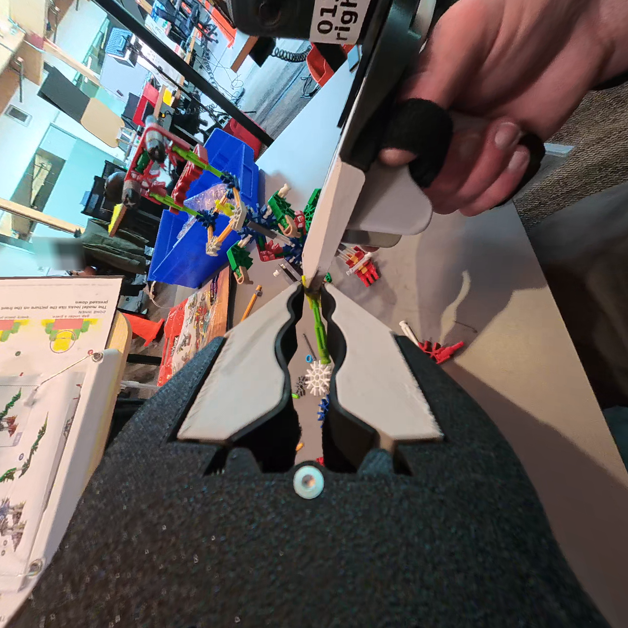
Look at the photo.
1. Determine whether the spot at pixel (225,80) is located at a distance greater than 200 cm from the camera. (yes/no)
yes
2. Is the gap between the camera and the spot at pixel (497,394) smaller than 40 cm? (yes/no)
yes
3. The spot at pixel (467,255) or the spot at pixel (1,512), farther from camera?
The spot at pixel (1,512), it's more distant.
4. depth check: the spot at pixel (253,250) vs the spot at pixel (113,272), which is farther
That would be the spot at pixel (113,272).
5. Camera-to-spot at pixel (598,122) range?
Maybe 76.4 cm.
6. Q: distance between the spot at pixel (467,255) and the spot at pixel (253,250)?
36.9 cm or so.
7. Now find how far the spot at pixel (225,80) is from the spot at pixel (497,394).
About 494.6 cm apart.
